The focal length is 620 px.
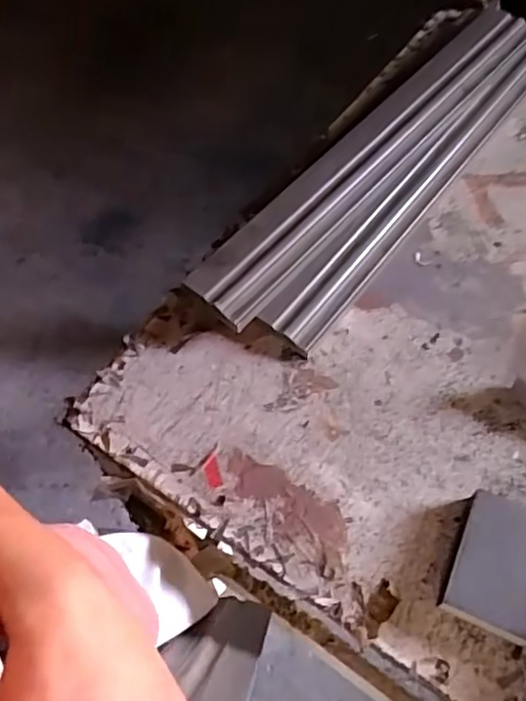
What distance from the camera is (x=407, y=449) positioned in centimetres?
57.2

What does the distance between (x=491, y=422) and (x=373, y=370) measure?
119mm

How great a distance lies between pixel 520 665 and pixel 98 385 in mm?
437

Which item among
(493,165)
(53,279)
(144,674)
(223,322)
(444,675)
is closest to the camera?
(144,674)

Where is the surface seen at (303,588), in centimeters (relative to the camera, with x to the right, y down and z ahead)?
(3.3, 19.5, 51.1)

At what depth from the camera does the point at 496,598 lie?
47.7 cm

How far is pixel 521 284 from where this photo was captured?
2.200 feet

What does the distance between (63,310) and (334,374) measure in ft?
4.665

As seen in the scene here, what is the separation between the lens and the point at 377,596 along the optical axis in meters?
0.506

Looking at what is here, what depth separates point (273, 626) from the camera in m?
1.279

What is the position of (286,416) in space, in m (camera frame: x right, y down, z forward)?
(0.023, 0.062, 0.594)

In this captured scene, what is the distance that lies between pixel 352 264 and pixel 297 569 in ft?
1.049

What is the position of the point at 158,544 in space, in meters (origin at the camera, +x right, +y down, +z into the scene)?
(-0.094, 0.174, 0.560)

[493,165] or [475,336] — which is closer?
[475,336]

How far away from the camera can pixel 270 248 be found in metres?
0.656

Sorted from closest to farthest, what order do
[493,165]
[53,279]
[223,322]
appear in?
[223,322] < [493,165] < [53,279]

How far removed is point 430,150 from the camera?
74.9 centimetres

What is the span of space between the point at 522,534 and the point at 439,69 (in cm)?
58.4

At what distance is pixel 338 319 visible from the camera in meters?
0.644

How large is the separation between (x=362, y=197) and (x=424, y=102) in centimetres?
18.0

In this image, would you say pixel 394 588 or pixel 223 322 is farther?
pixel 223 322

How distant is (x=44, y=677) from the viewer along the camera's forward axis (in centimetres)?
21.4

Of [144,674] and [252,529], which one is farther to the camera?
[252,529]
